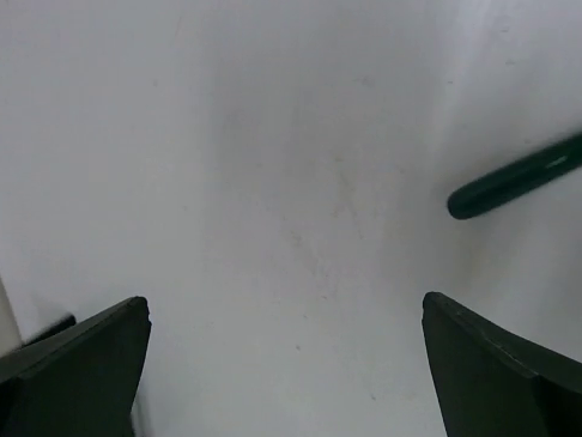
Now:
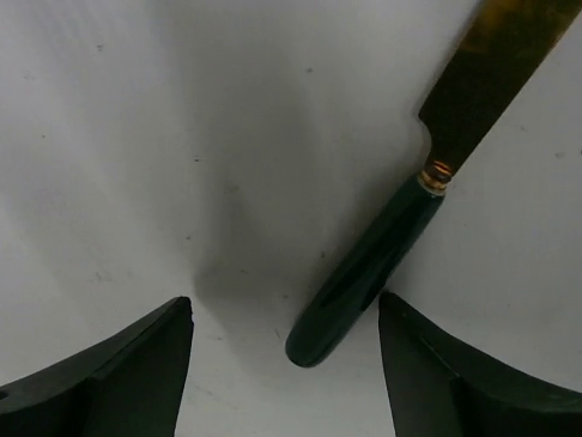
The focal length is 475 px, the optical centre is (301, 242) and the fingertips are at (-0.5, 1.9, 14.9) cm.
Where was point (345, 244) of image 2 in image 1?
[555, 138]
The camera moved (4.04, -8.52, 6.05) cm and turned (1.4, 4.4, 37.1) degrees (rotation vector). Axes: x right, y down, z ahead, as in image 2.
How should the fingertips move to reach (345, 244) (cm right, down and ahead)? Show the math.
Match in image 1: (555, 138)
Lens distortion: small
Without the rotation = (555, 138) rotated by (-1.4, -4.4, -37.1) degrees = (406, 36)
Parallax in y = 36 - 244 = -208 px
Pixels from centre = 36 - 242 = -206 px
Depth = (focal length × move down - pixels from centre × move ahead) / parallax = (475 × (-8.52) - (-206) × 6.05) / (-208) = (-4047 - (-1246.3)) / (-208) = -2800.7 / (-208) = 13.5 cm
Right of the camera = (x - centre x) × depth / focal length = (345 - 301) × 13.5 / 475 = 1.3 cm
Down from the camera = (y - centre y) × depth / focal length = (244 - 242) × 13.5 / 475 = 0.1 cm
Offset = (right, down, depth) - fingertips = (1.3, 0.1, 13.5) - (-0.5, 1.9, 14.9) = (1.8, -1.8, -1.4) cm
Would the fingertips close on that exact spot? no
